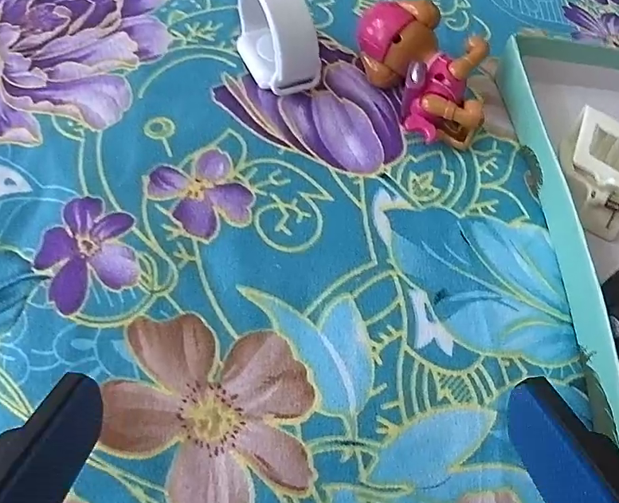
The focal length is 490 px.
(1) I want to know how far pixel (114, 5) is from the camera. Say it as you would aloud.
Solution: Two hundred forty-five millimetres
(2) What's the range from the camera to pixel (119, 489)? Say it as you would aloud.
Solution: One hundred forty-one millimetres
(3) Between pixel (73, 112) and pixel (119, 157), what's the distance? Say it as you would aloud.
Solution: Forty-one millimetres
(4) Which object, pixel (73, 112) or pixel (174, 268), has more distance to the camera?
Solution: Pixel (73, 112)
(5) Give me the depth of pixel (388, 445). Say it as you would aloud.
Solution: One hundred fifty-seven millimetres
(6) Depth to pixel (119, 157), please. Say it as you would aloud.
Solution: One hundred ninety-eight millimetres
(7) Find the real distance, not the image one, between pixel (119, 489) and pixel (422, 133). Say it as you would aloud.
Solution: One hundred eighty-eight millimetres
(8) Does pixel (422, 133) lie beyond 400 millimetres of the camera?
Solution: No
